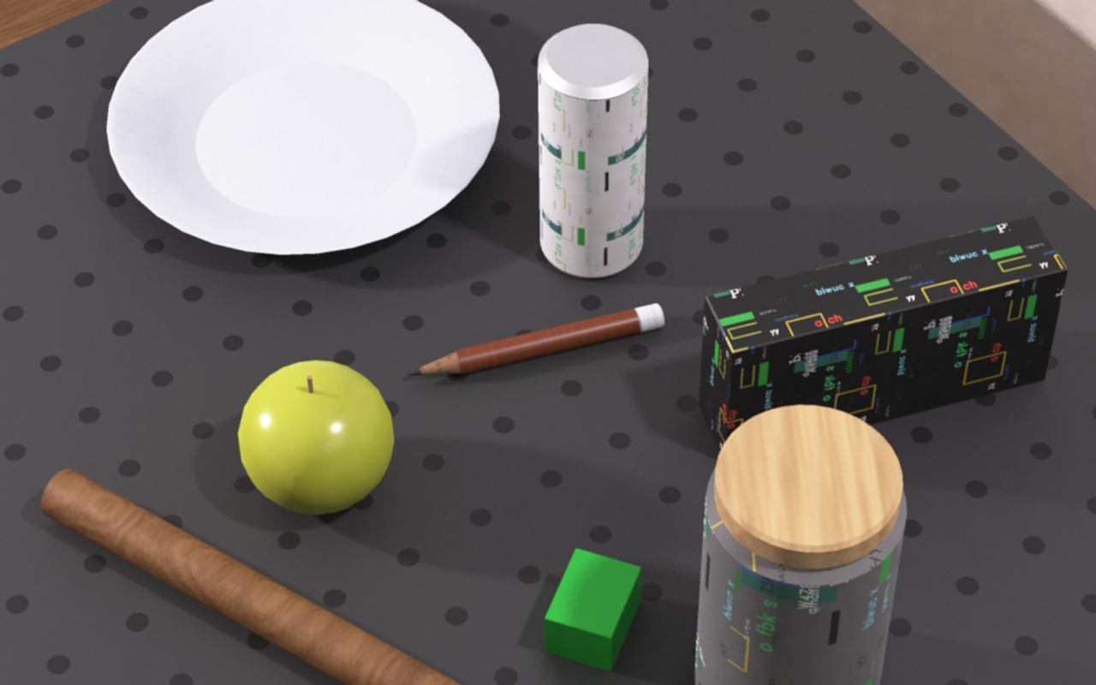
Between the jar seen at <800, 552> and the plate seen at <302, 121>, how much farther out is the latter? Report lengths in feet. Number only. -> 1.2
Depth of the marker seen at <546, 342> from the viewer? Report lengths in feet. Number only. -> 4.3
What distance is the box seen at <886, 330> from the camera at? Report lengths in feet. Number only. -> 4.0
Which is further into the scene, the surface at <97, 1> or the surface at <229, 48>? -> surface at <97, 1>
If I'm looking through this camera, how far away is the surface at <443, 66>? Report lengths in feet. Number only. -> 4.7
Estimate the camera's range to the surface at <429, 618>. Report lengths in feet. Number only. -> 4.0
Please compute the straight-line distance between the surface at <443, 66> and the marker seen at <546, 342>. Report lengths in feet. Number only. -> 0.7
